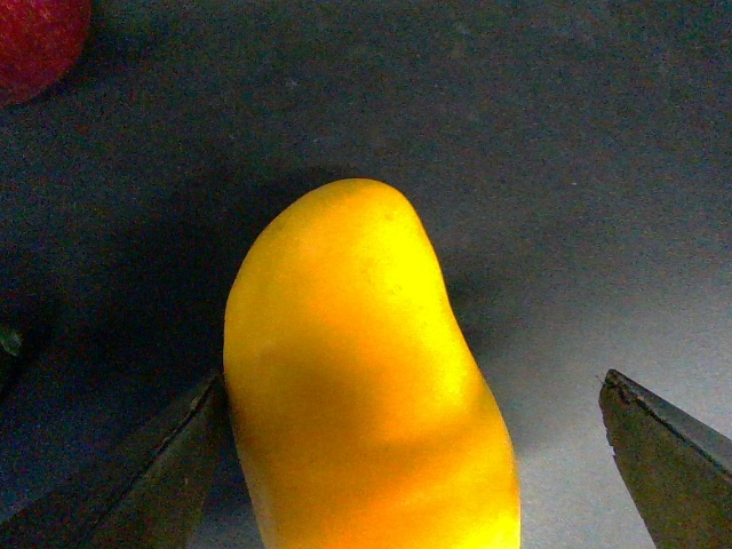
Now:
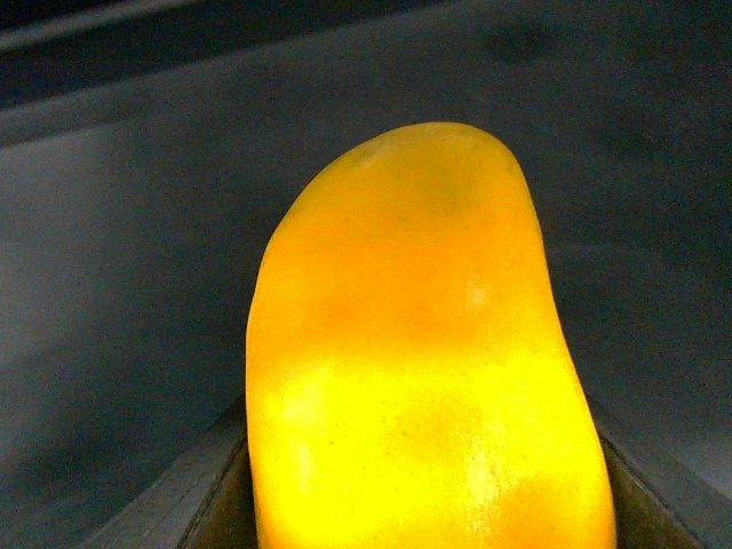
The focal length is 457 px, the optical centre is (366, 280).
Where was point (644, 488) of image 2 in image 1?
on the gripper
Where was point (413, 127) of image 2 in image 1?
moved
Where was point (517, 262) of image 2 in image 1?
moved
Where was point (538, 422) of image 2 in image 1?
moved
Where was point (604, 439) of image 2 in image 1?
on the gripper
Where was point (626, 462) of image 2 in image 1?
on the gripper
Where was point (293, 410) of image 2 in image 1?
moved
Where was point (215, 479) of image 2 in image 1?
on the gripper
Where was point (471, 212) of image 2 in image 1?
moved
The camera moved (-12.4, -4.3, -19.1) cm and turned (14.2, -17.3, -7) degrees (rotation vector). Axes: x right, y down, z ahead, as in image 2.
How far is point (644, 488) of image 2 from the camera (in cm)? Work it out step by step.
Same point in image 1: it moves with the camera, so can't triangulate
Estimated depth ≈ 6.7 cm
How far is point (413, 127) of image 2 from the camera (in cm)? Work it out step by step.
Same point in image 1: it moved, so can't triangulate
Estimated depth ≈ 8.9 cm
